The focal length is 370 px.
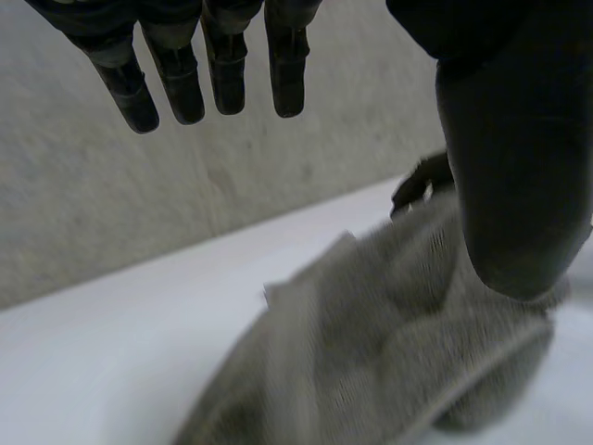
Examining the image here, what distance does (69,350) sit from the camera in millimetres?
384

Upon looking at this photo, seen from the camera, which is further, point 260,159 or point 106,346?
point 260,159

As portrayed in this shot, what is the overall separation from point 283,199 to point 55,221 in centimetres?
39.2

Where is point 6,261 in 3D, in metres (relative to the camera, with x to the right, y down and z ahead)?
(-0.425, 0.053, 0.527)

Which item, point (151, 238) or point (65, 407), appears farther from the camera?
point (151, 238)

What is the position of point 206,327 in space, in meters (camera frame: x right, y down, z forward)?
(-0.099, 0.111, 0.396)

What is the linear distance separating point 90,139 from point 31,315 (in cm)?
26.7

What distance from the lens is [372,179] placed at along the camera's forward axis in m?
0.840

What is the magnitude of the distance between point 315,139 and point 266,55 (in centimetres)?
18.5

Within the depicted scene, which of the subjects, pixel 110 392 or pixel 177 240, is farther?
pixel 177 240

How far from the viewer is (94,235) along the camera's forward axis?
578 mm

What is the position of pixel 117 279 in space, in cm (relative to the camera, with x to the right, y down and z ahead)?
(-28.4, 8.5, 57.1)

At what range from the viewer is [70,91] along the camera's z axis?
0.528m

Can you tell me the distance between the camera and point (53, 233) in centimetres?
54.9

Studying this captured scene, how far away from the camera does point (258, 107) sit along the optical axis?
2.208ft

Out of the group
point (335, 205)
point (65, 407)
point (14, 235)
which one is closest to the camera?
point (65, 407)

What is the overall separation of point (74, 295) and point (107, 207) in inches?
5.61

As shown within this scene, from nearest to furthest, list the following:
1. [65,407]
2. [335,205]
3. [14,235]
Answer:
[65,407] → [14,235] → [335,205]

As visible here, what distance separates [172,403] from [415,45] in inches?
34.08

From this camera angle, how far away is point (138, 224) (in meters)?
0.608

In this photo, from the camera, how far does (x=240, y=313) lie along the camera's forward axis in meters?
0.414

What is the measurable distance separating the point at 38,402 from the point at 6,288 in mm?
312

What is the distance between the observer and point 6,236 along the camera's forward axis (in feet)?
1.713
